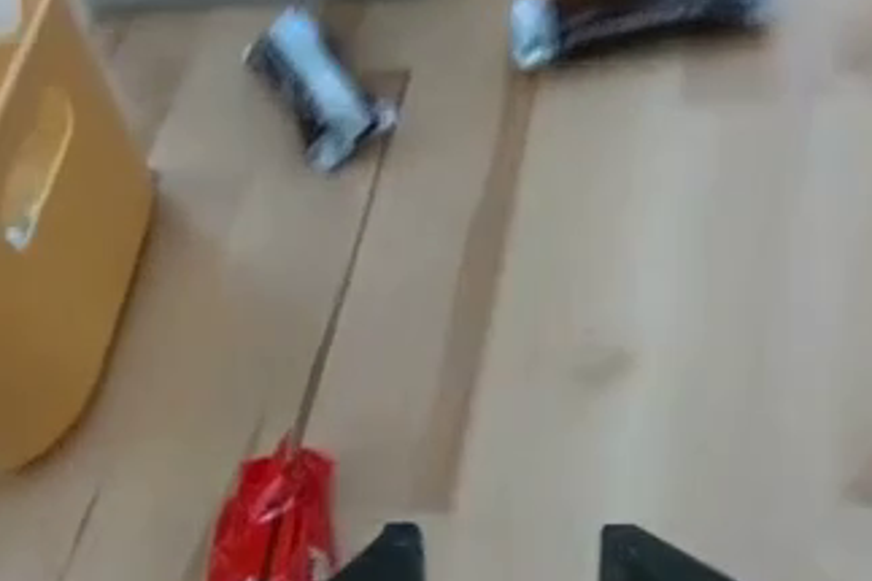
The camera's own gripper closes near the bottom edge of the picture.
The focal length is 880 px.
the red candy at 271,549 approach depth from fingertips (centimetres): 8.1
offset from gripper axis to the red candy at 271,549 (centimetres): left 4.8 and down 4.4
